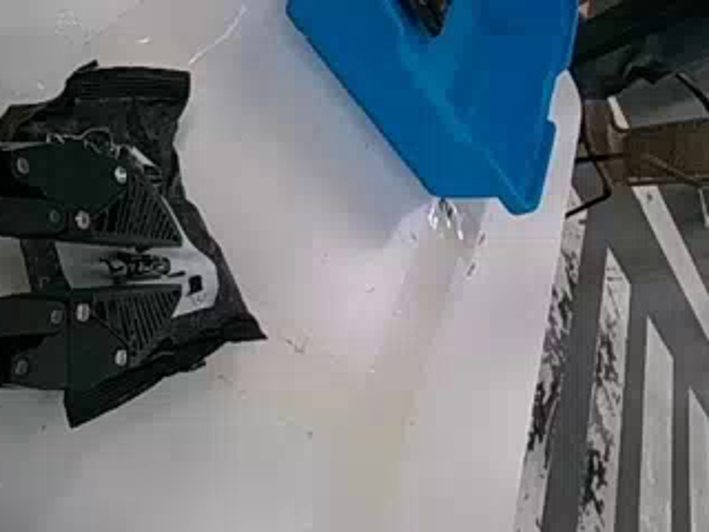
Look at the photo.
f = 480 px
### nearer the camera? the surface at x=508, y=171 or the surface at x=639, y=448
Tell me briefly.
Pretty sure it's the surface at x=508, y=171.

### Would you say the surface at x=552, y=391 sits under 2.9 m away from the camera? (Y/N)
Y

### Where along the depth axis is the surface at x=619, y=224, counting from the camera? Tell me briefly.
The surface at x=619, y=224 sits about 3.29 m away.

